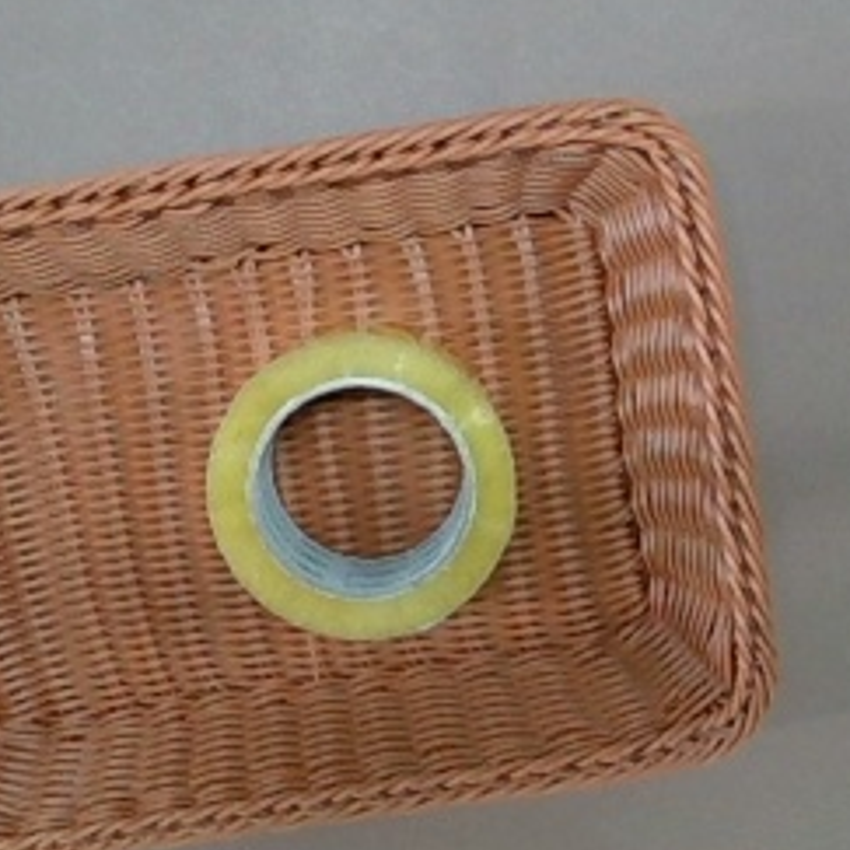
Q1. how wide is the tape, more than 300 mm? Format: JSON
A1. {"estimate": false}

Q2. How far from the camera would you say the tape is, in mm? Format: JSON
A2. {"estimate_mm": 497}

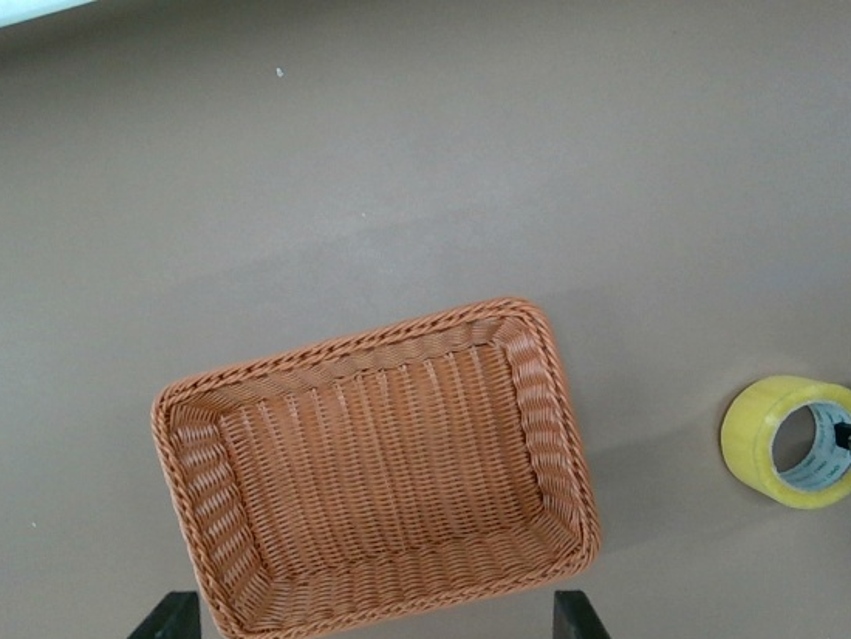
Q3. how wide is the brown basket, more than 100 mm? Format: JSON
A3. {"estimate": true}

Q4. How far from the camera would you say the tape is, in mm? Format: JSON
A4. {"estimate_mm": 526}

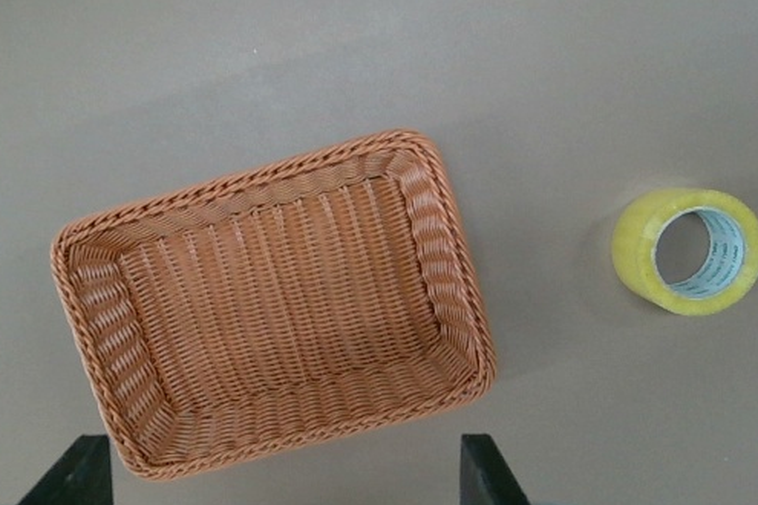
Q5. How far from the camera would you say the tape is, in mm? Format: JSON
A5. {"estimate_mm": 520}

